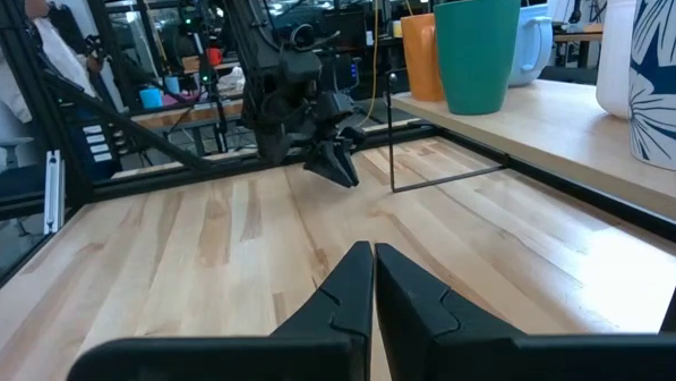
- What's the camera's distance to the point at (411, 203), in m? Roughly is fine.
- 0.52 m
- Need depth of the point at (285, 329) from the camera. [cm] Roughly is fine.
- 6 cm
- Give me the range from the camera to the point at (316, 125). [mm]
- 579 mm
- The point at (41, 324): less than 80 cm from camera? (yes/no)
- yes
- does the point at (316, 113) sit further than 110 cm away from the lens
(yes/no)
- no
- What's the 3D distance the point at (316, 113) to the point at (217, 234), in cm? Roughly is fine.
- 23 cm
